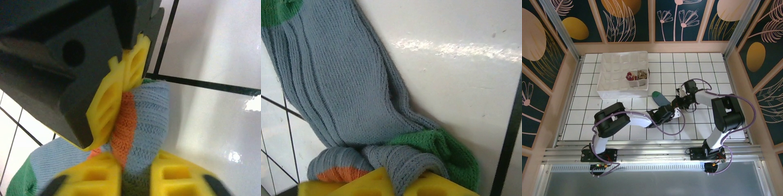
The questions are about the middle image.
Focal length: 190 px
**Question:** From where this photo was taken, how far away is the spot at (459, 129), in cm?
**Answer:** Around 8.6 cm

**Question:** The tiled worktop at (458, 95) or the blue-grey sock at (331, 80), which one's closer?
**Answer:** The tiled worktop

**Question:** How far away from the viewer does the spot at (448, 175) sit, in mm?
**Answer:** Around 88 mm

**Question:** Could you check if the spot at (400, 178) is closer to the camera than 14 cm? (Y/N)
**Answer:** Y

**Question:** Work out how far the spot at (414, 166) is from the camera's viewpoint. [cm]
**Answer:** Around 7.4 cm

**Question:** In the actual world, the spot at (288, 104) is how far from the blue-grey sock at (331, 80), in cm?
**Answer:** Around 10.2 cm

